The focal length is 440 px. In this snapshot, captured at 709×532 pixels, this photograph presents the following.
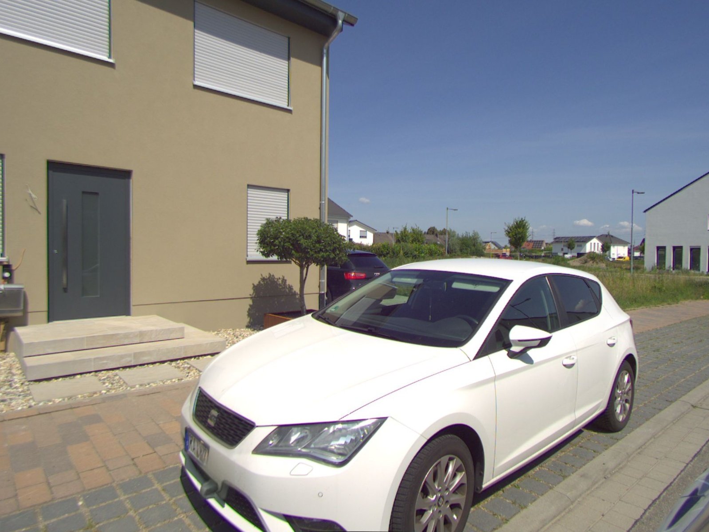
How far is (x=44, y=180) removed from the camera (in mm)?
6054

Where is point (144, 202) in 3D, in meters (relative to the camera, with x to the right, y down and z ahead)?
(-3.29, -0.95, 6.91)

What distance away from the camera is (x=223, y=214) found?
7.79m

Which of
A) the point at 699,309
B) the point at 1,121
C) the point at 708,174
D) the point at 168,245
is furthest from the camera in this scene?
the point at 708,174

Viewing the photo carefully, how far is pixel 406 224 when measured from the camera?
212ft

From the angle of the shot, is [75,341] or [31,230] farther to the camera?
[31,230]

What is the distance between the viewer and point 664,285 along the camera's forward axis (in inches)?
671

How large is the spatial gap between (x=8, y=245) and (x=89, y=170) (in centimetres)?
143

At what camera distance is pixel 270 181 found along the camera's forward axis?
8409mm

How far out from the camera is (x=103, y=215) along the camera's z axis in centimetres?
663

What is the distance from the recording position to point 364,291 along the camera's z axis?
3.75 metres

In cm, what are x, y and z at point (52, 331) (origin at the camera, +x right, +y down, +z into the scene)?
(-379, 79, 554)

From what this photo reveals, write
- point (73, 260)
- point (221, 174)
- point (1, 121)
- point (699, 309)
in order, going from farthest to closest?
point (699, 309) > point (221, 174) > point (73, 260) > point (1, 121)

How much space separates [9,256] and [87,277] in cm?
99

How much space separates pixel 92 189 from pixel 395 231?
5981cm

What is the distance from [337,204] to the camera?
56.2m

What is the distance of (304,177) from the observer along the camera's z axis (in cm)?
887

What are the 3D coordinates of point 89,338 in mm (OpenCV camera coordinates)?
(-3234, 846, 5396)

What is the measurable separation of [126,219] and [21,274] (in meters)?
1.54

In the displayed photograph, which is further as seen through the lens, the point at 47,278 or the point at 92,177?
the point at 92,177

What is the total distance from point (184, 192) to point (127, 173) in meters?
0.88

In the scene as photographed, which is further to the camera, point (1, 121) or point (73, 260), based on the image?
point (73, 260)

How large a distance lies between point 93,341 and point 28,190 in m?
2.25
